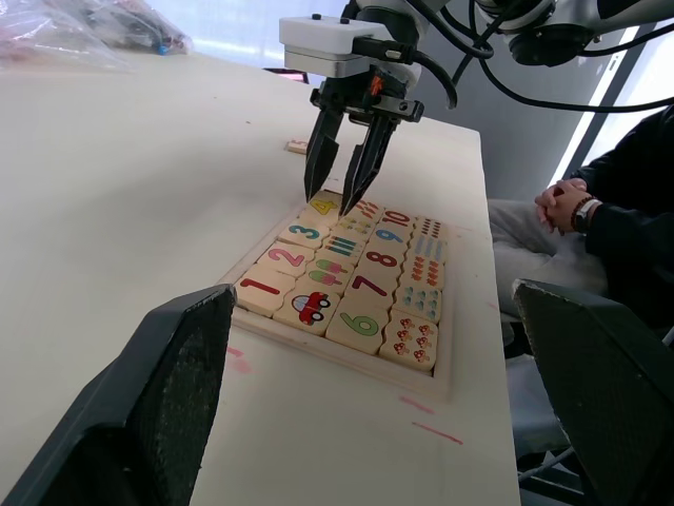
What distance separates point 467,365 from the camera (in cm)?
21.6

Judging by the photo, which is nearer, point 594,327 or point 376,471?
point 594,327

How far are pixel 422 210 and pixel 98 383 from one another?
0.347 meters

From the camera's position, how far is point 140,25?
704 millimetres

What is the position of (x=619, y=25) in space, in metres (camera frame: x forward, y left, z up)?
(0.345, -0.238, 0.190)

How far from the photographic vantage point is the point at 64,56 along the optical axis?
0.512 metres

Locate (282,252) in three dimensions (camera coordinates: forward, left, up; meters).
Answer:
(0.262, 0.035, -0.001)

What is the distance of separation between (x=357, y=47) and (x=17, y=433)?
9.35 inches

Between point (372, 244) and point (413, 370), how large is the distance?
0.115 metres

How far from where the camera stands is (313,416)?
0.546ft

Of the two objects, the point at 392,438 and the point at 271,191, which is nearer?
the point at 392,438

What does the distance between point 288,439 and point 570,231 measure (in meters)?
0.880

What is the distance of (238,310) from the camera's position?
209mm

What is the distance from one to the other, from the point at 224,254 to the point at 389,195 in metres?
0.193

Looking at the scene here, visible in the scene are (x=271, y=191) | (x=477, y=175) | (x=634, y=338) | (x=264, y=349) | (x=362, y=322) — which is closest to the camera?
(x=634, y=338)

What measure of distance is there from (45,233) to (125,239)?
41 mm

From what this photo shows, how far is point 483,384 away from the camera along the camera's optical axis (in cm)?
20.7

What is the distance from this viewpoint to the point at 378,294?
244 mm

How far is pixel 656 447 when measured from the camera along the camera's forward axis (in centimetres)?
6.0

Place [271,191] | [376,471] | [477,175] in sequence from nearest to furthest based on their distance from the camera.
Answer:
[376,471]
[271,191]
[477,175]

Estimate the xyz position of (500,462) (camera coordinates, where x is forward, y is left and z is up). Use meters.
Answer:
(0.170, -0.068, -0.088)

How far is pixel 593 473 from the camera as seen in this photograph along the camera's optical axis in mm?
72

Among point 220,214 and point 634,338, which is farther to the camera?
point 220,214
